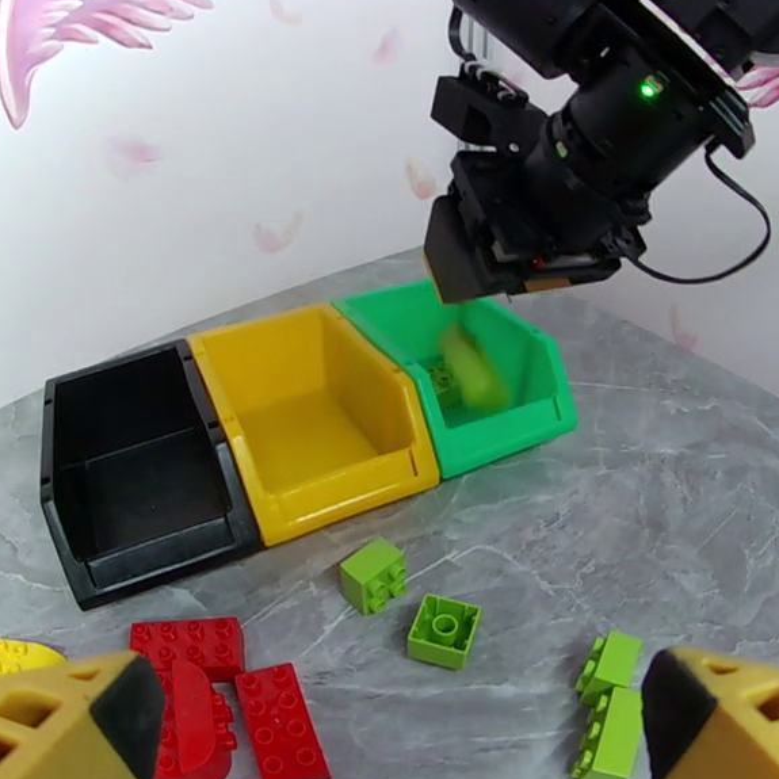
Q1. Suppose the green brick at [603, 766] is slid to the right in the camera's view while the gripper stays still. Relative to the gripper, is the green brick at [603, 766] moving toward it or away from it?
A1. away from it

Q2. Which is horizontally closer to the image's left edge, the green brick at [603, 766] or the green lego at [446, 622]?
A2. the green lego

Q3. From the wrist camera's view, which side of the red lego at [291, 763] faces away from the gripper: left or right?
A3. left

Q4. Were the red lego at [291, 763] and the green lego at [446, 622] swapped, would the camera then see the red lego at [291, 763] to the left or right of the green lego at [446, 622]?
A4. right

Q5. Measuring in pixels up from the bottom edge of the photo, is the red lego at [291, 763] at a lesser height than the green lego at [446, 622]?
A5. yes

